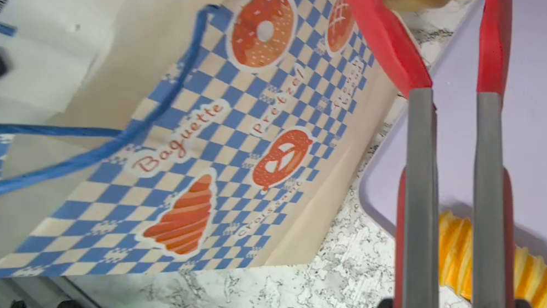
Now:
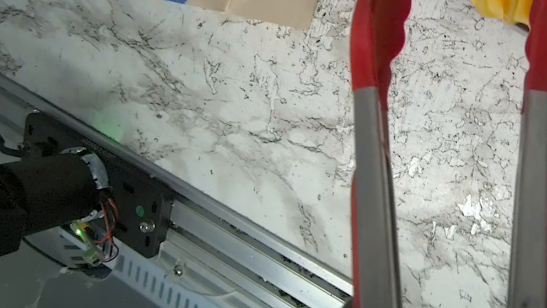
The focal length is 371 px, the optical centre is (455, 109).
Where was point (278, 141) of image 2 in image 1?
out of view
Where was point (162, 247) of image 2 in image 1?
out of view
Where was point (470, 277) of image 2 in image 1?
out of view
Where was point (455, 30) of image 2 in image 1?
hidden
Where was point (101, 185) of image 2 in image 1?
out of view
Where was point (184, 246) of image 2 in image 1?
out of view
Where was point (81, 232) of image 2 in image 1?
out of view
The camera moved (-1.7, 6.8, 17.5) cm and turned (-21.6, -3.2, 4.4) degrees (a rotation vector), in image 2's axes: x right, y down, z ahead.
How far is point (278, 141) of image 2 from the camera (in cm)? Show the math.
Match in image 1: out of view, so can't triangulate
Depth by eye: about 31.9 cm
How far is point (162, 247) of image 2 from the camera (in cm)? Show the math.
Match in image 1: out of view, so can't triangulate
Depth by eye: about 36.2 cm
